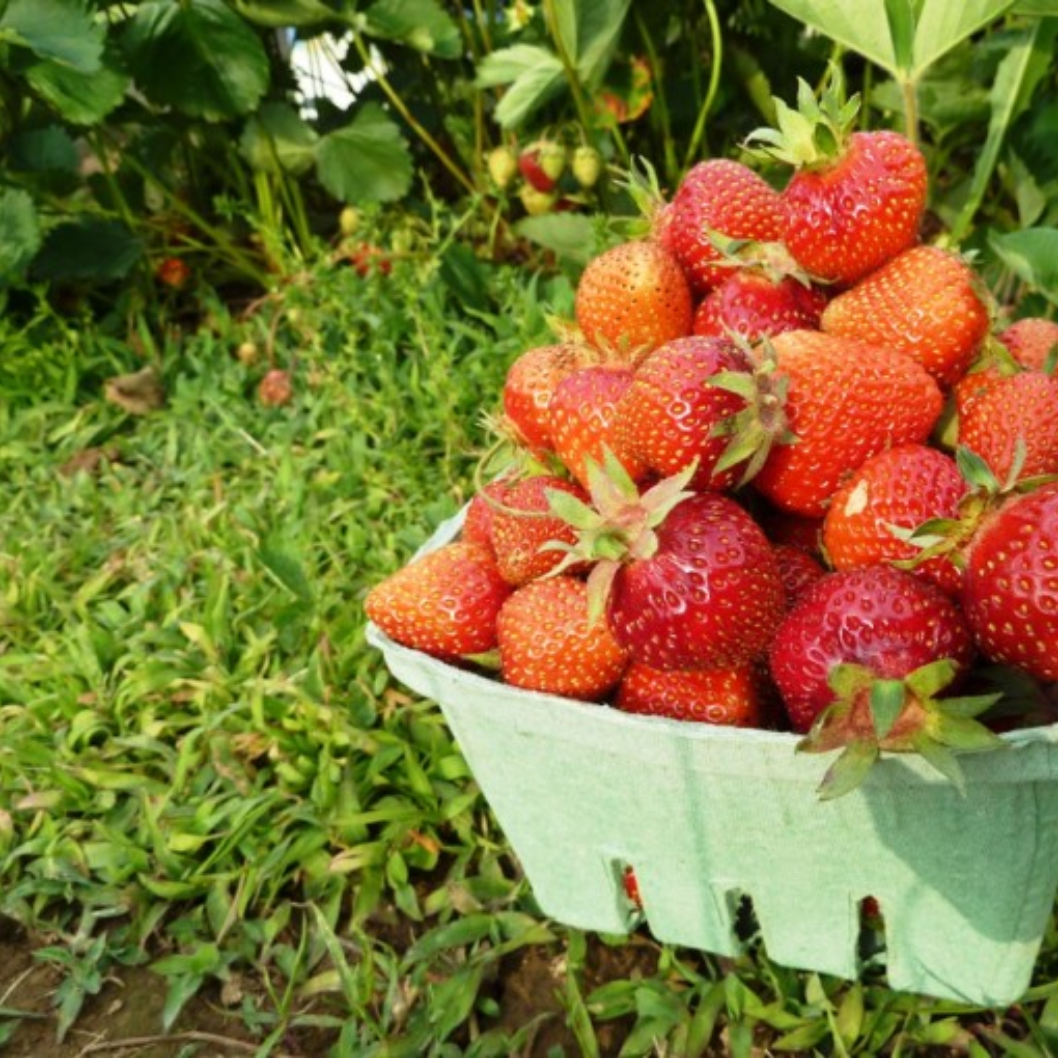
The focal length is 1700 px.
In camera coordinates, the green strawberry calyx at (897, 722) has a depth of 27.5 centimeters.
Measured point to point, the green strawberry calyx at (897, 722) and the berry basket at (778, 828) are 4.9 centimeters apart.
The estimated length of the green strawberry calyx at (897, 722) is 3.3 centimeters.
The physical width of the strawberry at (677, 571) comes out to 3.1 centimeters.
